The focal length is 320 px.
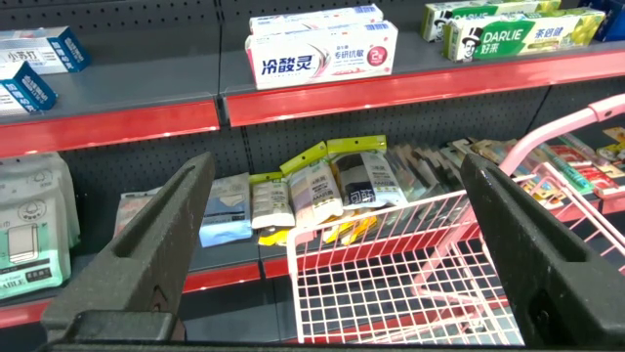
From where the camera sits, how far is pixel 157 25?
2.032 ft

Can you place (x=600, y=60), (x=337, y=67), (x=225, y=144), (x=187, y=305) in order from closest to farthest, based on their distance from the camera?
(x=337, y=67) < (x=600, y=60) < (x=225, y=144) < (x=187, y=305)

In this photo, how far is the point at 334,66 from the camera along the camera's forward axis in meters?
0.42

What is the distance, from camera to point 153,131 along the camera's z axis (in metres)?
0.41

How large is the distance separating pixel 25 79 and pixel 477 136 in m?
1.05

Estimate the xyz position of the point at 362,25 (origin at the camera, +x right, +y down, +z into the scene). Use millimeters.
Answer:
(64, -193, 419)

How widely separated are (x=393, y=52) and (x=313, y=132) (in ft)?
1.47

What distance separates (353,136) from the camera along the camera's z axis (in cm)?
89.3

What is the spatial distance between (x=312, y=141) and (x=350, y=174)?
153 mm

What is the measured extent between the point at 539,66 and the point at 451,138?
19.53 inches

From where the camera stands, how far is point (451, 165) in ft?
3.00

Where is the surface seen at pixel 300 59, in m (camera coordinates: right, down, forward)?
(-0.017, -0.146, 0.409)

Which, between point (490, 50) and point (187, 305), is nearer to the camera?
point (490, 50)

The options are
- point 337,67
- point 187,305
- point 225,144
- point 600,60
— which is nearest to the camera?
point 337,67

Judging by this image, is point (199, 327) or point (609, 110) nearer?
point (609, 110)

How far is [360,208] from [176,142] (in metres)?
0.48

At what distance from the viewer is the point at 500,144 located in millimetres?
989

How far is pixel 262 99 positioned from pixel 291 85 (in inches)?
1.70

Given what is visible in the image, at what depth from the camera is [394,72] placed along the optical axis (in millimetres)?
454

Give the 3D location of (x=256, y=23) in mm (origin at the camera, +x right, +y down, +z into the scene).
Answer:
(-80, -212, 454)

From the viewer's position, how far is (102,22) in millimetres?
598

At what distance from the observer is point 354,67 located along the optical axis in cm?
43.1

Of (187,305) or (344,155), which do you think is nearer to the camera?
(344,155)
